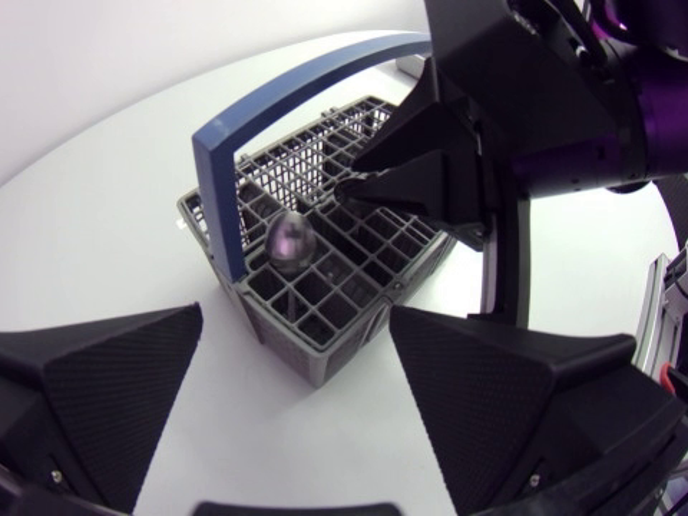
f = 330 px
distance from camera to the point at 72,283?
roughly 28.0 cm

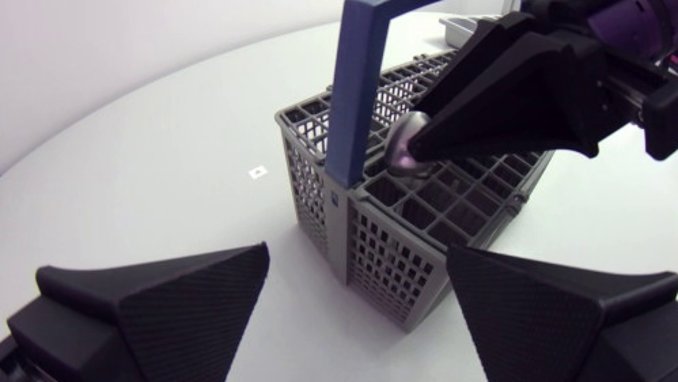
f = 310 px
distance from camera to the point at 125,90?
roughly 48.4 cm

